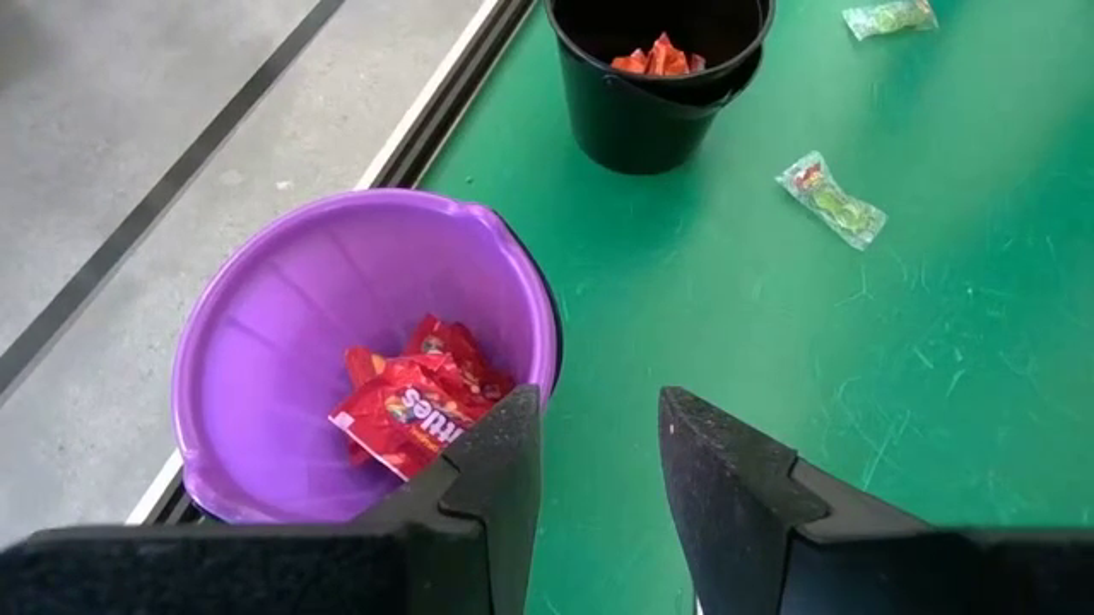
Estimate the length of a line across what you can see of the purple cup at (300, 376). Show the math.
Actual span ≈ 16.7 cm
Opposite edges: (179, 450), (520, 245)
Apparent span = sqrt((520 - 179)^2 + (450 - 245)^2) = 398 px
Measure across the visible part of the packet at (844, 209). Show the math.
Actual span ≈ 8.2 cm
Opposite edges: (794, 164), (875, 238)
Apparent span = sqrt((875 - 794)^2 + (238 - 164)^2) = 110 px
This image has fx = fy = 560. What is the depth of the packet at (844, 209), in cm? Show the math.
Depth = focal length * actual span / apparent span = 560 * 8.2 / 110 = 41.7 cm
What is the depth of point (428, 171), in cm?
44.3
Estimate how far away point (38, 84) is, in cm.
165.4
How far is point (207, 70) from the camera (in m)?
1.66
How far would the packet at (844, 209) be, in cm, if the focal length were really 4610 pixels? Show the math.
Depth = focal length * actual span / apparent span = 4610 * 8.2 / 110 = 343.7 cm
